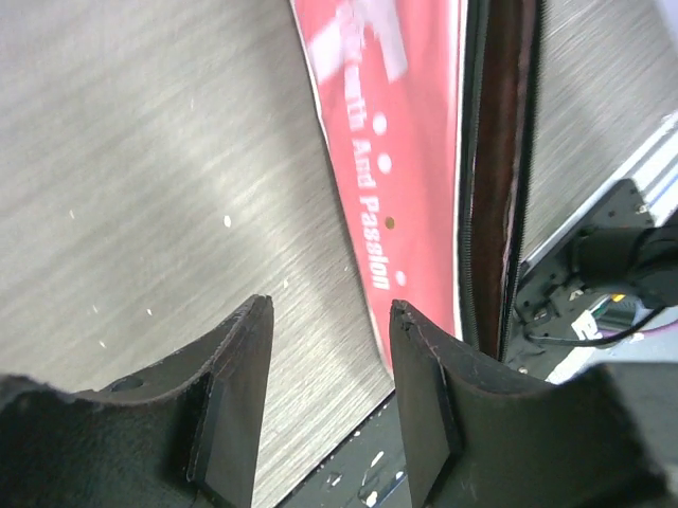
The camera sees pixel x=227, y=83 at a depth of 292 mm.
Judging by eye, pixel x=174, y=199 is 282 mm from the camera.
A string stretched from pixel x=248, y=253 to pixel x=174, y=199 would measure 62 mm.
Of pixel x=248, y=253 and pixel x=590, y=83, the one in front from the camera's view is pixel x=248, y=253.
The camera sees pixel x=135, y=385 at a depth of 72 mm.
Of pixel x=97, y=121 and pixel x=320, y=141, the shallower in depth is pixel x=97, y=121.
